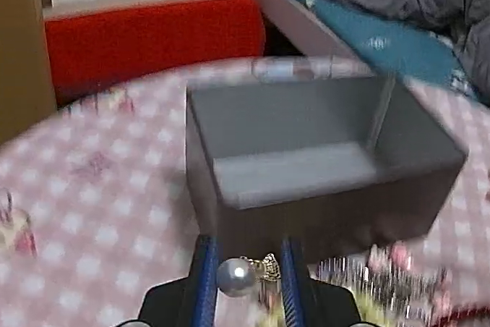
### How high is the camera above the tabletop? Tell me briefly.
The camera is at 20.6 cm.

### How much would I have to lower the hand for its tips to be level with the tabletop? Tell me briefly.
The tips are 9.7 cm up.

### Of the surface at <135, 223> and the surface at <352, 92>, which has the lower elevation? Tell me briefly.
The surface at <135, 223> is lower.

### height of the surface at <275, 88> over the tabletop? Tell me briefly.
Its height is 6.0 cm.

